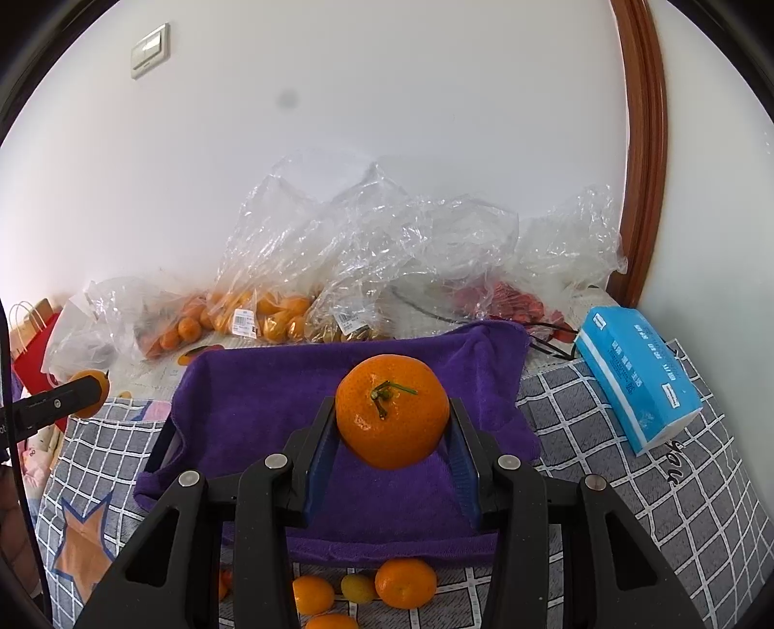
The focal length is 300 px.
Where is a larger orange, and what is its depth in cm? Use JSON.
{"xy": [391, 400], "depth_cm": 9.6}
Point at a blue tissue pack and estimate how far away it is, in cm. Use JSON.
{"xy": [638, 402], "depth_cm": 19.2}
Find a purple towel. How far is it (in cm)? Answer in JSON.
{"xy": [237, 402], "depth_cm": 29.0}
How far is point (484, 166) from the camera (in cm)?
35.9
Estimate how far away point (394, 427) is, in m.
0.092
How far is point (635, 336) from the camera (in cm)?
22.4
